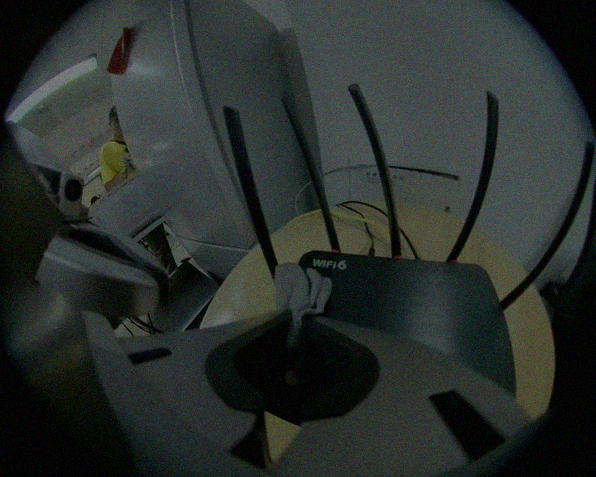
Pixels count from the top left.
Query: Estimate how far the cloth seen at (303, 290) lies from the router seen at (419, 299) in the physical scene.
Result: 0.115 meters
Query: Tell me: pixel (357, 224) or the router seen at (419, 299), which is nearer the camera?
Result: The router seen at (419, 299)
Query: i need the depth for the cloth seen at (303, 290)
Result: 0.124 meters
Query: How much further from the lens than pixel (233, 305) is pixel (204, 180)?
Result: 0.056 meters
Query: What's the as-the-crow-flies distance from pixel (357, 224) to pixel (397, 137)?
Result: 0.261 meters
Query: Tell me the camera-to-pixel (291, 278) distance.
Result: 0.135 meters
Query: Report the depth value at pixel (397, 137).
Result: 0.270 meters
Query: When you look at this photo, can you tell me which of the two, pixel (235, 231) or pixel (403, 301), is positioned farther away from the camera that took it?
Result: Pixel (235, 231)
